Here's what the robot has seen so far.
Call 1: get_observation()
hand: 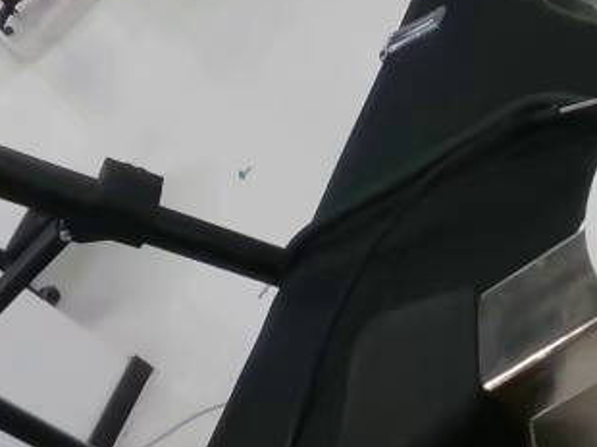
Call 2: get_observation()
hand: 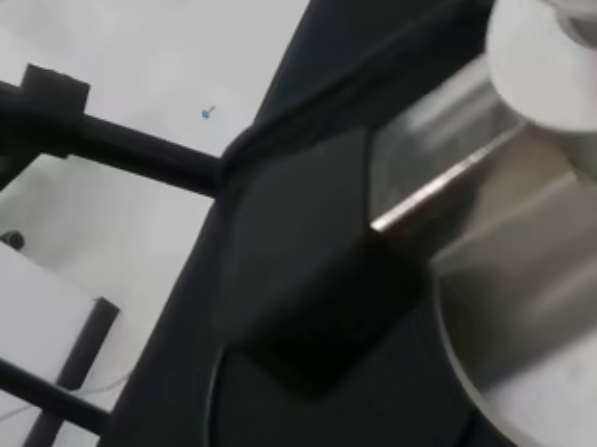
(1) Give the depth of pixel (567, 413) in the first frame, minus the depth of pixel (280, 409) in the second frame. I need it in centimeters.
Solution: -18.3 centimeters.
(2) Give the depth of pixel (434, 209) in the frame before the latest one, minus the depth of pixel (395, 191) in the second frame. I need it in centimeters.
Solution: 32.1 centimeters.
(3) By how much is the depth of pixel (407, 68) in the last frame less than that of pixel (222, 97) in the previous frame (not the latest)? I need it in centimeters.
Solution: 267.8 centimeters.
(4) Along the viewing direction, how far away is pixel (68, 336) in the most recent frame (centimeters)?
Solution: About 222.0 centimeters.
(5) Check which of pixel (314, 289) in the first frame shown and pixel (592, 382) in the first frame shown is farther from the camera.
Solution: Pixel (314, 289) in the first frame shown.
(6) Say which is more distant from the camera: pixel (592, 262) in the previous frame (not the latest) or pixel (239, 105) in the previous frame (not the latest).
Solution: Pixel (239, 105) in the previous frame (not the latest).
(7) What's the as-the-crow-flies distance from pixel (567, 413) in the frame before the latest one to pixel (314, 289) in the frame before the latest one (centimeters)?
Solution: About 32.7 centimeters.
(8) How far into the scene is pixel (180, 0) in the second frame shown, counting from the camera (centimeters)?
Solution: About 330.7 centimeters.
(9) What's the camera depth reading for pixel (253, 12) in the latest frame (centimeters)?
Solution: About 280.7 centimeters.
